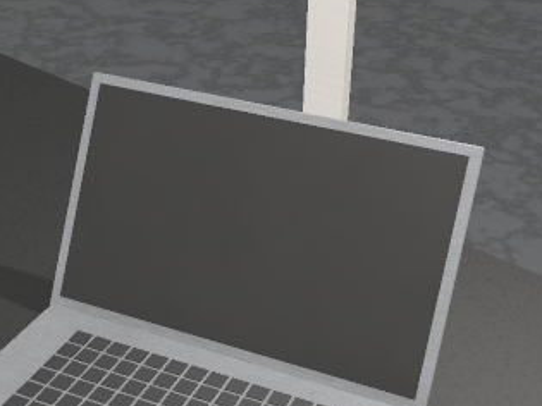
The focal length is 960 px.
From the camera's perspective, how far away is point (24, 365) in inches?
31.95

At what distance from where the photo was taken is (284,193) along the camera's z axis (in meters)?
0.812

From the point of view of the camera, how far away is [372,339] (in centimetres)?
78.7

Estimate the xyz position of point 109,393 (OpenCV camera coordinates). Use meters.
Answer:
(-0.132, 0.155, 0.783)

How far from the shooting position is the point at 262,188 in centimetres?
81.9

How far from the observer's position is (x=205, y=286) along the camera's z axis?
0.837 m

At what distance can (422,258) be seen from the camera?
773mm

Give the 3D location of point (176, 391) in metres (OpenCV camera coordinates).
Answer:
(-0.078, 0.155, 0.788)

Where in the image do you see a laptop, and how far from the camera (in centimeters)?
[214, 356], 82.9 centimeters

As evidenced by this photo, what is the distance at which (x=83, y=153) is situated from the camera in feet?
2.882

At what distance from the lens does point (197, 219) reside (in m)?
0.839
